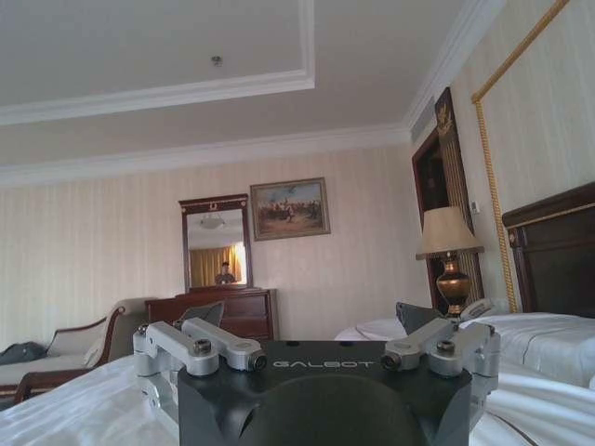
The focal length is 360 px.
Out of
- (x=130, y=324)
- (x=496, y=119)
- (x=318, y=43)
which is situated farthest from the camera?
(x=130, y=324)

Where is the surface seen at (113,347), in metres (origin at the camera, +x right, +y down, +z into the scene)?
(-1.482, 1.017, 2.992)

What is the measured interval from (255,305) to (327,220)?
1.13 metres

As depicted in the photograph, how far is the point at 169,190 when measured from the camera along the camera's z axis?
3852 millimetres

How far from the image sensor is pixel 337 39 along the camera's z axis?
2.38 meters

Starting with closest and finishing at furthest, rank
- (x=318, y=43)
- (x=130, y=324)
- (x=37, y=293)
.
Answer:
(x=318, y=43), (x=130, y=324), (x=37, y=293)

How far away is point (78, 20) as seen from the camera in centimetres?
215.8

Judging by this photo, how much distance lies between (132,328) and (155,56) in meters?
2.20

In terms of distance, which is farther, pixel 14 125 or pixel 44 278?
pixel 44 278

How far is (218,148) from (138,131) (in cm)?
82.2

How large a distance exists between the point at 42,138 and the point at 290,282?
2.69 m

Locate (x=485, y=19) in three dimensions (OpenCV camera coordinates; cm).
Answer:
(108.5, -116.4, 203.5)

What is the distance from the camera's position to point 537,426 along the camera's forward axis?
0.49 m

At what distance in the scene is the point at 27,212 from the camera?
391.1 cm

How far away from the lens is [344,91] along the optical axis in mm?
3032

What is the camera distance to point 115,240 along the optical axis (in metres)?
3.81

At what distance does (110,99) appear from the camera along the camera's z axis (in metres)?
2.97

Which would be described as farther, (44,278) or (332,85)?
(44,278)

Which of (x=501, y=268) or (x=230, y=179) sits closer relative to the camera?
(x=501, y=268)

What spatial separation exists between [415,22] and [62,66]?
7.913ft

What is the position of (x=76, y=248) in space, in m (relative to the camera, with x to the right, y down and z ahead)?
(-2.284, 0.246, 3.819)

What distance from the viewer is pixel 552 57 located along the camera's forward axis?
154.0 centimetres

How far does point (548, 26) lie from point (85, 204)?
4.11m
